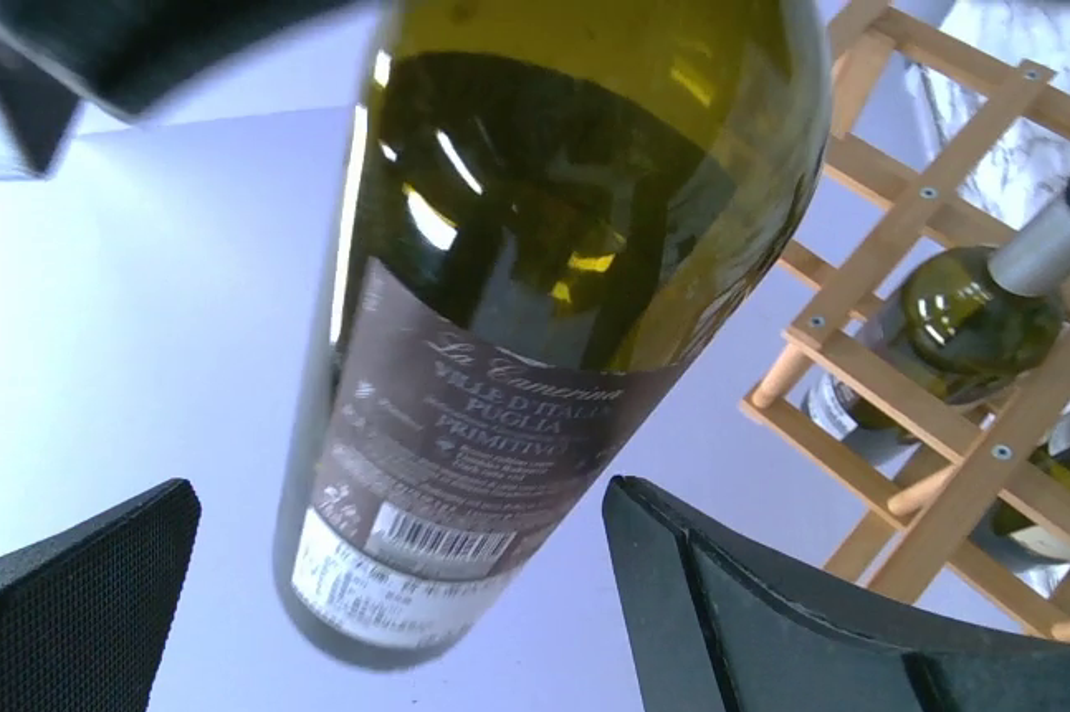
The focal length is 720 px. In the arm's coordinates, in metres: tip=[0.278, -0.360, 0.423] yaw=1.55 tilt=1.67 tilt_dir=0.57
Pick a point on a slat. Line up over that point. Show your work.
Slat: pixel (888, 243)
Where the gripper would land: (400, 495)
Gap right in the image ≈ 0.269 m
Gap up in the image ≈ -0.130 m (measured in the arm's xy plane; from this camera angle, the point appears above the landing spot)
Image right, in the arm's axes = (cos(yaw), sin(yaw)) = (cos(1.55), sin(1.55)) = (0.021, 1.000)
Image up, in the arm's axes = (-sin(yaw), cos(yaw)) = (-1.000, 0.021)
Move = gap right × image right + gap up × image up = 0.269 × (0.021, 1.000) + (-0.130) × (-1.000, 0.021) = (0.136, 0.266) m
New position = tip + move = (0.278, -0.360) + (0.136, 0.266) = (0.414, -0.094) m
Distance to move = √(0.136² + 0.266²) = 0.299 m
Lined up to begin with (within 0.02 m)? 0.299 ≥ 0.02, so no
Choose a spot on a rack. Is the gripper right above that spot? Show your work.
Rack: pixel (966, 471)
Where the gripper would land: (400, 495)
Gap right in the image ≈ 0.234 m
Gap up in the image ≈ -0.005 m (measured in the arm's xy plane; from this camera angle, the point appears above the landing spot)
Image right, in the arm's axes = (cos(yaw), sin(yaw)) = (cos(1.55), sin(1.55)) = (0.021, 1.000)
Image up, in the arm's axes = (-sin(yaw), cos(yaw)) = (-1.000, 0.021)
Move = gap right × image right + gap up × image up = 0.234 × (0.021, 1.000) + (-0.005) × (-1.000, 0.021) = (0.010, 0.234) m
New position = tip + move = (0.278, -0.360) + (0.010, 0.234) = (0.288, -0.126) m
Distance to move = √(0.010² + 0.234²) = 0.234 m
Lined up (within 0.02 m)? 0.234 ≥ 0.02, so no
